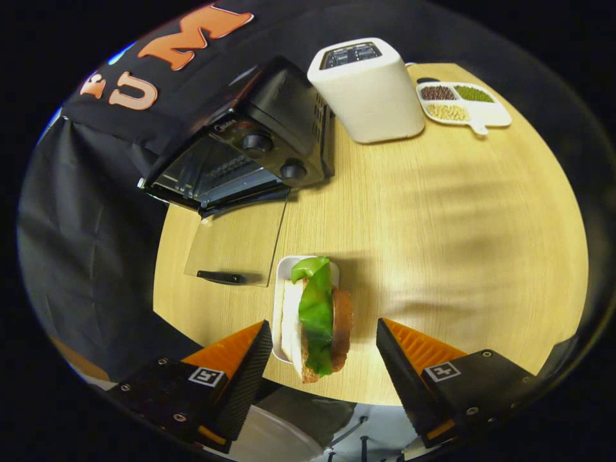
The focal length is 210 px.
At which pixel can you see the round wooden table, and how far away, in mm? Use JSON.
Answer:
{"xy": [448, 224], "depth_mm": 215}

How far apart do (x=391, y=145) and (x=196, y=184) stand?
16.33 inches

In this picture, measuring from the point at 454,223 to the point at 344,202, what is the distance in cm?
15.8

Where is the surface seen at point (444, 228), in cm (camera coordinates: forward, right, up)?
(21.6, 16.5, 0.5)

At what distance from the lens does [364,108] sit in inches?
8.77

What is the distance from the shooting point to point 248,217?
0.403m

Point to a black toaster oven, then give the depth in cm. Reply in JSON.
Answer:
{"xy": [252, 151], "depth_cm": 21.5}

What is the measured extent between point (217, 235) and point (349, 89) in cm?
41.0

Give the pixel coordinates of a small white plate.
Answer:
(287,266)

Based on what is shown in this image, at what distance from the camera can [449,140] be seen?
0.783ft

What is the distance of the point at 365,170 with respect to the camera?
300 millimetres

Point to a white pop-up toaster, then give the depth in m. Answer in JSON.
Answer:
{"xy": [367, 90], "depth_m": 0.182}

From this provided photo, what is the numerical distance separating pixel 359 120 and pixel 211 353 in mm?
330

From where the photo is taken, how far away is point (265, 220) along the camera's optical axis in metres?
0.374

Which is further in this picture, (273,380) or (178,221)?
(178,221)

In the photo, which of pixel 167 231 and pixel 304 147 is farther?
pixel 167 231

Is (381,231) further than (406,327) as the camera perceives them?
Yes

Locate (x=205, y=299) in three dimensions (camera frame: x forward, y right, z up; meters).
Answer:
(0.408, -0.233, -0.172)

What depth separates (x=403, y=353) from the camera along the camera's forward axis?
8.5 centimetres

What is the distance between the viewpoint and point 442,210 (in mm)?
224

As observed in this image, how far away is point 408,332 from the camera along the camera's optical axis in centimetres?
10.9
